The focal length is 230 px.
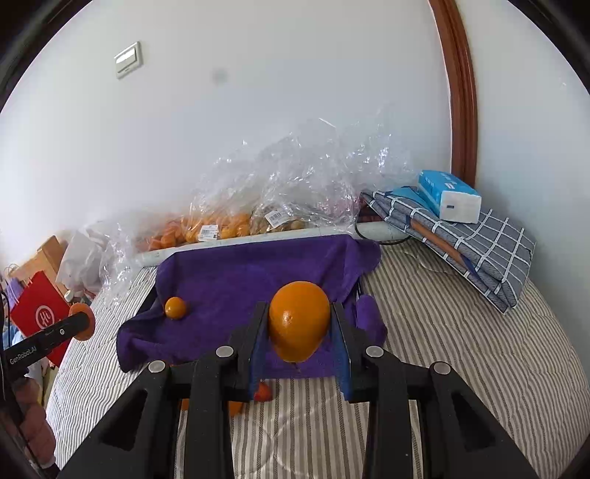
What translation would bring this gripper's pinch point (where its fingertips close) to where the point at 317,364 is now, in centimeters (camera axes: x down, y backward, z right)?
(7.2, -7.0, 1.7)

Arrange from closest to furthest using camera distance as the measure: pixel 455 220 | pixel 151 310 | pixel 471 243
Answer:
1. pixel 471 243
2. pixel 151 310
3. pixel 455 220

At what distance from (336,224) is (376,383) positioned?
328 millimetres

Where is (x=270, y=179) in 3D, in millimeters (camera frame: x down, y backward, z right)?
(-147, -448, -58)

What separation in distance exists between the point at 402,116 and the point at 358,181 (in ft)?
0.857

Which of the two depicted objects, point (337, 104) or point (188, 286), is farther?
point (337, 104)

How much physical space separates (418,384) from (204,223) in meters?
0.500

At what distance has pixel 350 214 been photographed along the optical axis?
14.37 inches

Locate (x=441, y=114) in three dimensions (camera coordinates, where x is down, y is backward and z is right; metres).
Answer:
(-0.343, -0.413, 0.358)

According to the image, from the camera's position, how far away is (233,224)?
45.1 cm

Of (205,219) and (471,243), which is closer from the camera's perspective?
(471,243)

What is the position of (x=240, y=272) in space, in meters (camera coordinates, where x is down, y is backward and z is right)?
(0.036, -0.367, -0.096)

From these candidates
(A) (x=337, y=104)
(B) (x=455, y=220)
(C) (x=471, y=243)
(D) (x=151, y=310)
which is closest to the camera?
(C) (x=471, y=243)

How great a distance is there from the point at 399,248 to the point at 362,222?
85 millimetres

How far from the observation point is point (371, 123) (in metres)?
0.435

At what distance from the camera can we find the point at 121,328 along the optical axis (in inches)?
9.42

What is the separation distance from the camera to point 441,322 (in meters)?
0.232

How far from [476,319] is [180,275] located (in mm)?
474

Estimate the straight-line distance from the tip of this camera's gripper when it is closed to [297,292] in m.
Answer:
0.026

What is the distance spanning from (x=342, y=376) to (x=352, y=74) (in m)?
0.536

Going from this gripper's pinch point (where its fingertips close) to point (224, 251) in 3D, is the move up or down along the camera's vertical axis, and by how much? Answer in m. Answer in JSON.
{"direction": "up", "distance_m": 0.036}

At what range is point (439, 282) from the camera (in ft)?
0.932

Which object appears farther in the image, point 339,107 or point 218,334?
point 339,107

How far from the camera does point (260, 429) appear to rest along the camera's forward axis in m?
0.170

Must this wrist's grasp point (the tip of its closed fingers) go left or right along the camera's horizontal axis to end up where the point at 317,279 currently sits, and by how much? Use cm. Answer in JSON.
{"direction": "right", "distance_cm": 2.5}

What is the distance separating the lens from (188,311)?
312 mm

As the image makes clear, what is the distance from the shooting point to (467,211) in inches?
12.49
